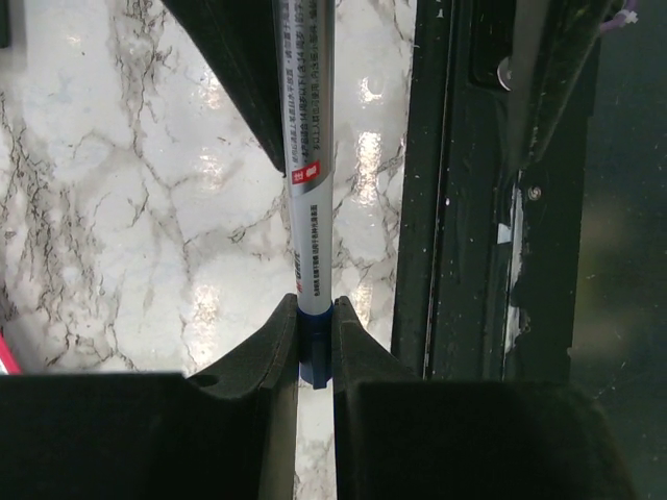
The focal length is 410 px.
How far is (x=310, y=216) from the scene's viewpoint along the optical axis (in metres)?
0.093

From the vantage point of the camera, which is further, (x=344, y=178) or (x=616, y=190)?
(x=616, y=190)

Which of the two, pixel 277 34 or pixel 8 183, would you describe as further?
pixel 8 183

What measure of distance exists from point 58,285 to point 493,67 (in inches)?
14.34

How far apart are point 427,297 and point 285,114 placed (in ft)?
0.886

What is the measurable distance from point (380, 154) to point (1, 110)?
0.863 feet

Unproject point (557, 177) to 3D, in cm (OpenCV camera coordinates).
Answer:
(18.4, -6.4, 33.8)

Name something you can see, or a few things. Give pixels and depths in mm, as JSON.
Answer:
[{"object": "silver marker", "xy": [309, 156], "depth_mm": 83}]

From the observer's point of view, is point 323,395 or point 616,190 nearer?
point 323,395

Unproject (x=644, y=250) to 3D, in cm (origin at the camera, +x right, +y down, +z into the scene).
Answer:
(27.1, -0.4, 35.4)

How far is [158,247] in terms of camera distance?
11.41 inches

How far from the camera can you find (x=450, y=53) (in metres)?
0.326

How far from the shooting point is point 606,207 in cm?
34.6

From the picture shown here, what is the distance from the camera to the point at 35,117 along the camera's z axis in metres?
0.274

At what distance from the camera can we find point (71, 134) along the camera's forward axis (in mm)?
278

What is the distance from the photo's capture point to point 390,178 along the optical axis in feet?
1.039

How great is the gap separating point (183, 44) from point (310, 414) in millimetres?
287

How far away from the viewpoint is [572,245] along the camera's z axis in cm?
34.2
